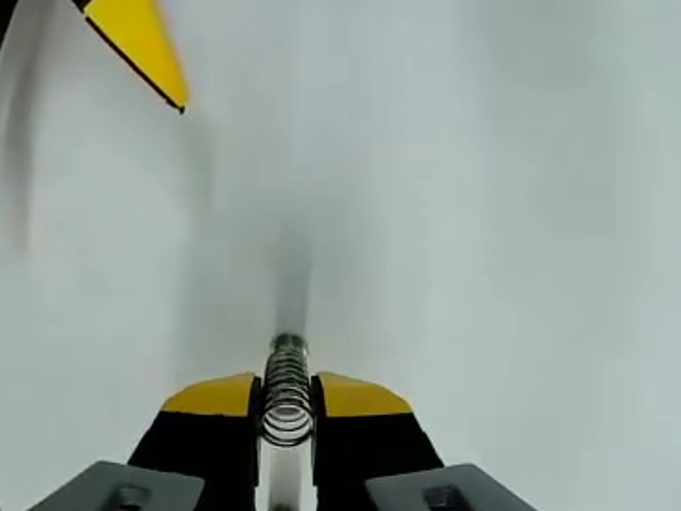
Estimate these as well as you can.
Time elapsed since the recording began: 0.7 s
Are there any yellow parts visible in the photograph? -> Yes, there are.
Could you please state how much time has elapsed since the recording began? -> The time elapsed since the recording began is 0.7 s.
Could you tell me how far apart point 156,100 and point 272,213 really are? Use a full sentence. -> Going straight from point 156,100 to point 272,213 covers 7.9 centimetres.
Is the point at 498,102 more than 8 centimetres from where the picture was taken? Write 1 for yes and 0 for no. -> 1
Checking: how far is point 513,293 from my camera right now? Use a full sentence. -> From where the picture was taken, point 513,293 is about 18.3 centimetres away.
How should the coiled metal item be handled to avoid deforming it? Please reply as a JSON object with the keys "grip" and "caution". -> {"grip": "Hold it gently and evenly from both sides.", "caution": "Avoid squeezing hard, stretching or twisting the coils."}
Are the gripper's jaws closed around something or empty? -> Closed around something
